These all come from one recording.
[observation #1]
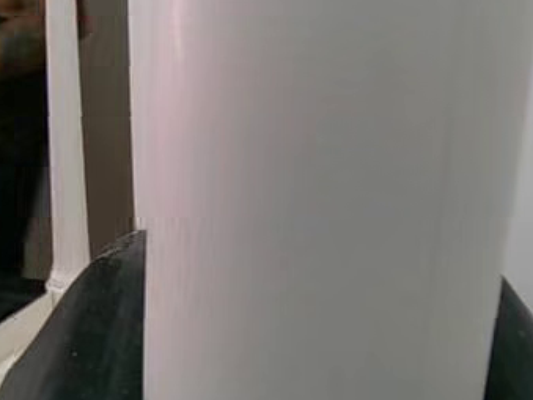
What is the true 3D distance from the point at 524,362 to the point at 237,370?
~30 mm.
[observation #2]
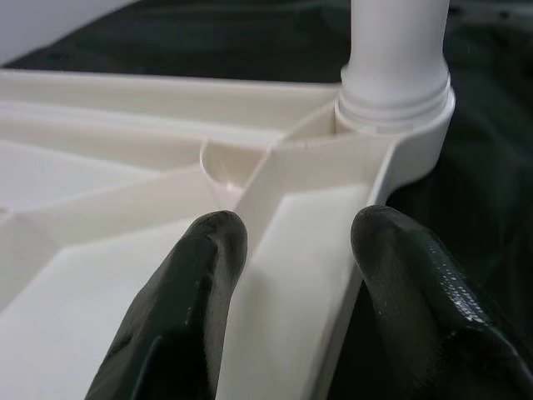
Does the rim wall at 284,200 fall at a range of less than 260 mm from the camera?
Yes.
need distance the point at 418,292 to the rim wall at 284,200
~103 mm.
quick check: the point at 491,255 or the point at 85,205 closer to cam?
The point at 491,255.
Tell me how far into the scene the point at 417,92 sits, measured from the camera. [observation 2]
~145 mm.
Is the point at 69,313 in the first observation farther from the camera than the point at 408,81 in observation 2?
No.
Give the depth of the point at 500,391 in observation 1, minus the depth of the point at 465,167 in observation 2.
-104 mm.
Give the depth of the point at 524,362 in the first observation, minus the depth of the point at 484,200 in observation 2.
-85 mm.
